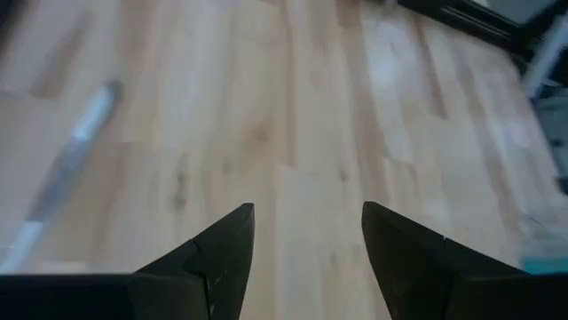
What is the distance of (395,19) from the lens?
45.2cm

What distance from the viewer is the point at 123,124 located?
0.23 metres

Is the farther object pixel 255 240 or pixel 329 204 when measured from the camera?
pixel 329 204

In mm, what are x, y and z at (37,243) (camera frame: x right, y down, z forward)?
(-157, 51, 180)

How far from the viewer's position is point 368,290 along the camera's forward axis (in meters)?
0.26

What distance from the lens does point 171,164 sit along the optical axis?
0.761 feet

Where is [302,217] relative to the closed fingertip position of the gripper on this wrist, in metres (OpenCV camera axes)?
(0.005, 0.030, 0.151)

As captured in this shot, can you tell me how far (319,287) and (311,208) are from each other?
0.07 m

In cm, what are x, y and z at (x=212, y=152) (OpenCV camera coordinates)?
(-6.4, -0.9, 25.0)

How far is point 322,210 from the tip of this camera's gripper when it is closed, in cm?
16.6

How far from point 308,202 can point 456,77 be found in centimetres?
36.2

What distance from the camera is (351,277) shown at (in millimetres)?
257

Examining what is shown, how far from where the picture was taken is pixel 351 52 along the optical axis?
0.38 m

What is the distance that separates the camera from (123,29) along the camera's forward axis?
0.852ft

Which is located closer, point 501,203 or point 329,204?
point 329,204

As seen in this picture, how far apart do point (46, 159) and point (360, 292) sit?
0.27 metres

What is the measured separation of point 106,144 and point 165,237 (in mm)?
85

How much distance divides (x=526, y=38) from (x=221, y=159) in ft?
2.10

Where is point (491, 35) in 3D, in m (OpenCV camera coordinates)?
(0.394, -0.245, 0.545)

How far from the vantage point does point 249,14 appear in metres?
0.33

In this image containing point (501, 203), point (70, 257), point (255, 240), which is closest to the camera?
point (70, 257)

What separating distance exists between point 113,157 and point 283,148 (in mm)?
144

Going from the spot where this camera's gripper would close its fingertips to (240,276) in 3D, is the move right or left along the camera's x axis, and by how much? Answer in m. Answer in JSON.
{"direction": "left", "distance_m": 0.023}

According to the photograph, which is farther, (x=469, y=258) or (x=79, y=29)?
(x=79, y=29)

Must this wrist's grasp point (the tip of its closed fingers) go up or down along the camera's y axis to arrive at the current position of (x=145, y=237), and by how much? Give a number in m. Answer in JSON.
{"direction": "down", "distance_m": 0.035}

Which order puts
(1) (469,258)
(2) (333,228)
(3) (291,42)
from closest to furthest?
(1) (469,258)
(2) (333,228)
(3) (291,42)

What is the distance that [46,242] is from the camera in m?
0.18
